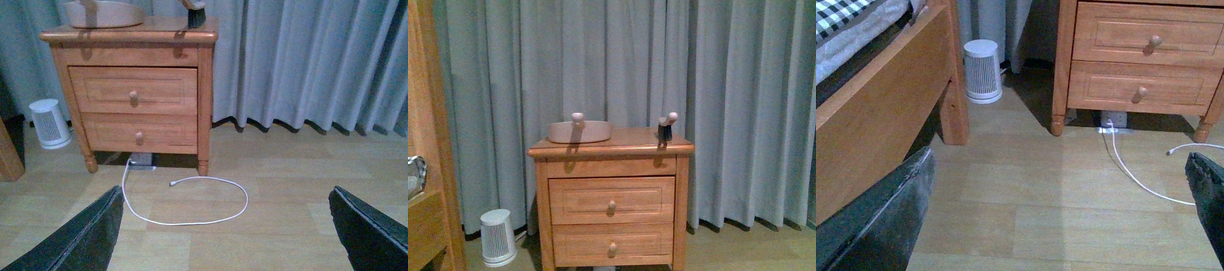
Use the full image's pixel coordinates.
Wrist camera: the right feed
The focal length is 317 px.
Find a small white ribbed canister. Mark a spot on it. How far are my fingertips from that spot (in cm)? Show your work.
Where the fingertips would meet: at (1059, 161), depth ~ 10.2 cm
Small white ribbed canister: at (983, 70), depth ~ 104.2 cm
Ahead = object depth - fingertip depth = 104.2 - 10.2 = 94.0 cm
Right of the fingertips ~ -16.8 cm
Down from the fingertips ~ -10.2 cm
Distance = sqrt(ahead**2 + right**2 + down**2) = sqrt(94.0**2 + (-16.8)**2 + (-10.2)**2) = 96.0 cm
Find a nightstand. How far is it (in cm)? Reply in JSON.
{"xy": [1151, 50], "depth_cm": 78.6}
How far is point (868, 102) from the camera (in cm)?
38.6
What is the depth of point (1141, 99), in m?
0.859
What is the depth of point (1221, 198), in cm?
8.4
